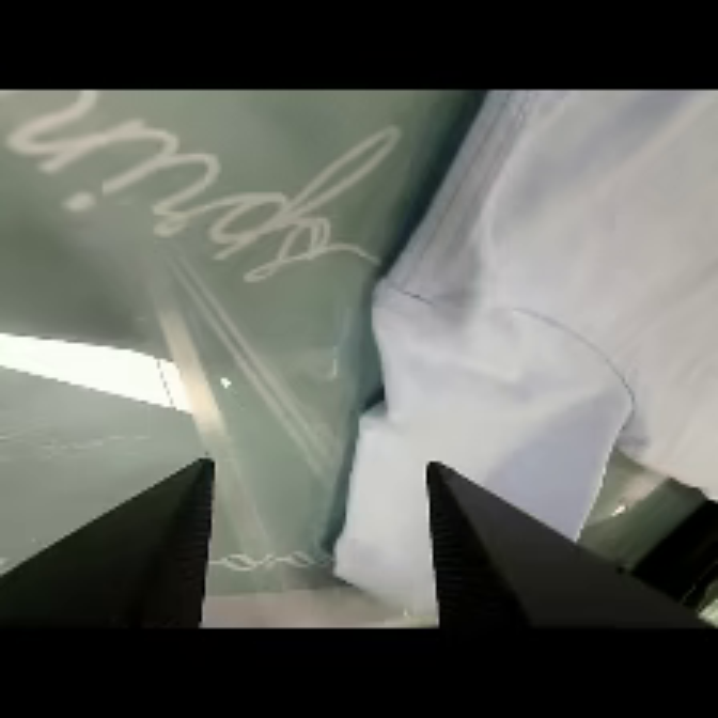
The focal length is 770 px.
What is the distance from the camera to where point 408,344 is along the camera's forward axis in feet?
0.759

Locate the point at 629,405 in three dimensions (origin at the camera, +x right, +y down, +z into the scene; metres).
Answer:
(0.148, 0.017, 0.387)

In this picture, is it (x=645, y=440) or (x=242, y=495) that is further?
(x=645, y=440)

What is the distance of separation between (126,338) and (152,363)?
0.012m

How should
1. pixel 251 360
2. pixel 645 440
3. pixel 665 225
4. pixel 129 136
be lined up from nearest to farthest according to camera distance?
pixel 129 136, pixel 251 360, pixel 665 225, pixel 645 440

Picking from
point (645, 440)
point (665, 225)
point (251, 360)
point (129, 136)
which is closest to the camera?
point (129, 136)

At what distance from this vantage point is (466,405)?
0.283 metres

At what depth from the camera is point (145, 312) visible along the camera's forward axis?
6.40 inches

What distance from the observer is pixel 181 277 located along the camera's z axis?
0.161 metres

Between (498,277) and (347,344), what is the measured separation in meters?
0.058

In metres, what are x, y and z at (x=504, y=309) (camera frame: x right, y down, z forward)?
(0.056, -0.021, 0.255)

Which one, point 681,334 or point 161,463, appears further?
point 681,334

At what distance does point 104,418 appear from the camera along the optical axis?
17.8 centimetres

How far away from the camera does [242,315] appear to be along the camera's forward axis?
0.592ft

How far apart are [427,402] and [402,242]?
8.2 centimetres

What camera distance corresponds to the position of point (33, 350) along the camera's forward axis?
0.154m

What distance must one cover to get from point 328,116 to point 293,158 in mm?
11

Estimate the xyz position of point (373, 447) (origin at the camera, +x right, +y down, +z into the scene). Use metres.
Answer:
(0.013, 0.026, 0.260)

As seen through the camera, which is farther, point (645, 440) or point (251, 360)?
point (645, 440)

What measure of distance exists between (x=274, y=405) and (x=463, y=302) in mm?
68

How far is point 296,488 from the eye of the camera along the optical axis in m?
0.253

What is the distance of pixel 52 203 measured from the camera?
13.5 centimetres
